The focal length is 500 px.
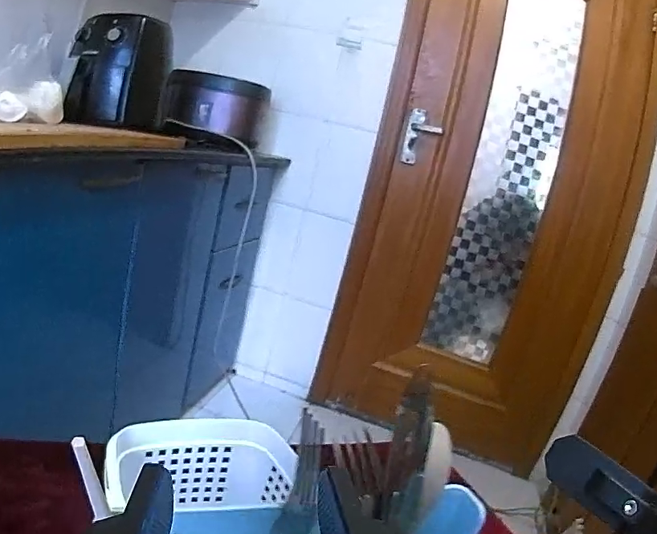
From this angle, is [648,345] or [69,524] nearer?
[69,524]

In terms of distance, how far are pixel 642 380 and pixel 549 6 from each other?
113.6 centimetres

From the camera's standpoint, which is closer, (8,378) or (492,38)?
(8,378)

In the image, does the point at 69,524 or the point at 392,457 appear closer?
the point at 392,457

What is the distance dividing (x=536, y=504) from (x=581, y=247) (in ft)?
2.76

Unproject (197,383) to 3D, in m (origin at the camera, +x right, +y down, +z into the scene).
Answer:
(-0.391, 0.346, 1.419)

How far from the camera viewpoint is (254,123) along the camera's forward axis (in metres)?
1.40

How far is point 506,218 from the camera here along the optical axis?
1.48 metres

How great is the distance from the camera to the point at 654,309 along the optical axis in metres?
1.18

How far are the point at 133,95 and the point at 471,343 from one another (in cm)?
124.0

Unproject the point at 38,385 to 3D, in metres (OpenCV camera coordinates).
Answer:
(-0.462, 0.178, 0.679)

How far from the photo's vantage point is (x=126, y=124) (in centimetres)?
99.1

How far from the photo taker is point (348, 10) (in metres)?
1.45

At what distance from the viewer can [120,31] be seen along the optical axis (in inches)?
36.81

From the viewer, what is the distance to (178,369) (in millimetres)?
1252

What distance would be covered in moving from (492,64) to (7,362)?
1.48m

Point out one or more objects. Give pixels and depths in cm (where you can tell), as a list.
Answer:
- metal fork (299, 499)
- white spoon (436, 459): 22.8 cm
- wooden door (500, 185): 146.6 cm

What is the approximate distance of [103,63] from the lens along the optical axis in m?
0.95
